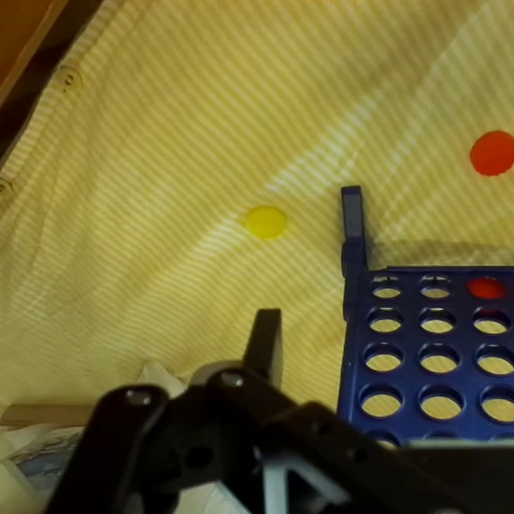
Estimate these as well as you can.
Give the depth of the yellow chip relative to the camera.
A) 410mm
B) 630mm
A
Wider than 63mm? I mean the yellow chip.
A) No
B) Yes
A
